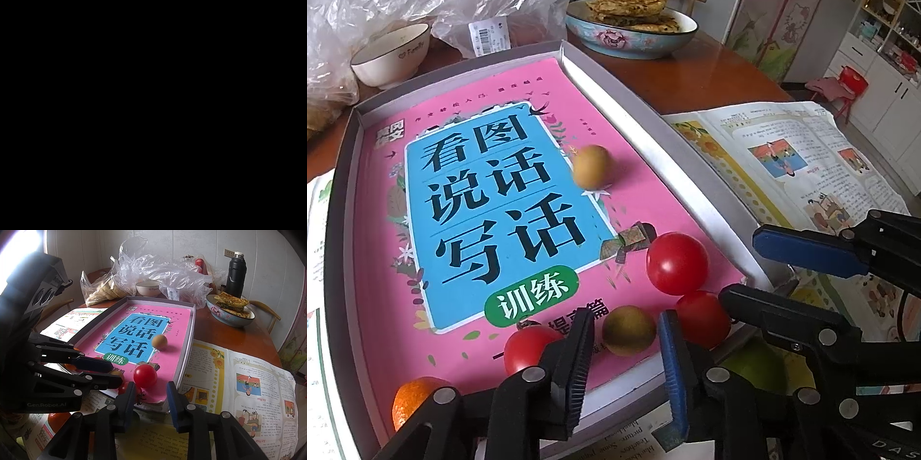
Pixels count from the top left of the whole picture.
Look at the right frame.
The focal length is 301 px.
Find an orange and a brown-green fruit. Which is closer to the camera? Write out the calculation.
Orange: pixel (414, 399), depth ≈ 8.1 cm
Brown-green fruit: pixel (628, 329), depth ≈ 12.5 cm
Compare the depths: 8.1 < 12.5
Closer to the camera: orange
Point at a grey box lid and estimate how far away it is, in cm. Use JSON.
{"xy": [615, 98], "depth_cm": 22.3}
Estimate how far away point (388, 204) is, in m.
0.158
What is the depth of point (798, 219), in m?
0.221
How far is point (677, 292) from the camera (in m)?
0.143
